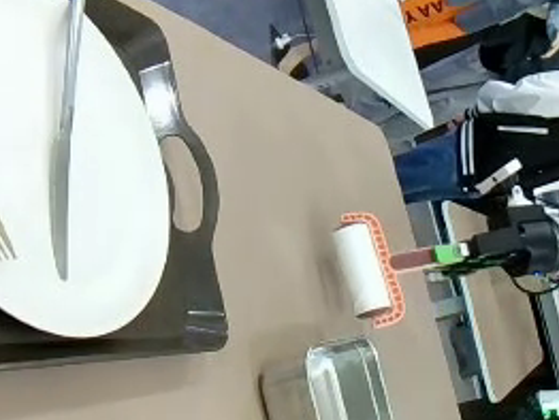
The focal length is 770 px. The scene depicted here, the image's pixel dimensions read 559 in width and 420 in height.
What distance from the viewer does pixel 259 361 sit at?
691 millimetres

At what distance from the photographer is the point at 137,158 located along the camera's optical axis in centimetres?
57.4

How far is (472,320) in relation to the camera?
2078mm

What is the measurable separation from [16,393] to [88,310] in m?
0.075

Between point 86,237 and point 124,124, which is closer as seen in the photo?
point 86,237

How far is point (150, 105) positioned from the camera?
62.2cm

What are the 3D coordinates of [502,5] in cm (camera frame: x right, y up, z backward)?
(94.2, 89.2, -316.4)

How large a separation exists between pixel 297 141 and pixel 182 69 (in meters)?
0.241

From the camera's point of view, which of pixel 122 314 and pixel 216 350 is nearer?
pixel 122 314

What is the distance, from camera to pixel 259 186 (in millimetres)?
804

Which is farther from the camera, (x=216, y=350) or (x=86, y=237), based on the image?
(x=216, y=350)

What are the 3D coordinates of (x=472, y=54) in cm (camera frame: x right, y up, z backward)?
(92.8, 76.8, -365.1)

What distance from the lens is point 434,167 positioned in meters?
2.637

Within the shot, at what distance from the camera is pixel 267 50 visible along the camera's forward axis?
3335mm

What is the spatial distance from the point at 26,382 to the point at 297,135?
1.868 feet

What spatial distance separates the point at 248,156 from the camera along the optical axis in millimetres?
798

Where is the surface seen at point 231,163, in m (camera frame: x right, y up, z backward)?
(-0.047, 0.046, -0.760)

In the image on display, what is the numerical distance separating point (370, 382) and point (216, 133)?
0.304 meters

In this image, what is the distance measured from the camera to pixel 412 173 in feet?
8.753

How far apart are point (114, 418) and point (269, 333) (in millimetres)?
255

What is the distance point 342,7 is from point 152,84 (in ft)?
2.736
